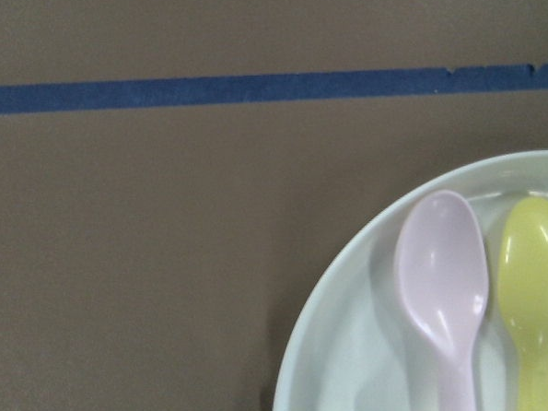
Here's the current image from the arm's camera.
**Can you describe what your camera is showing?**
A pink spoon and a yellow spoon rest in a round white dish on a brown surface, with a blue strip running across it.

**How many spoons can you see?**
I can see two spoons.

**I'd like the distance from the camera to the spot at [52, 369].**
About 16.3 cm.

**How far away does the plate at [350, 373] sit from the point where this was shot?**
About 15.4 cm.

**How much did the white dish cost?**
I can't tell its price from the photo.

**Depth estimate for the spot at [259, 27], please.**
About 16.2 cm.

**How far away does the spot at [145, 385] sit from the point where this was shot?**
About 16.2 cm.

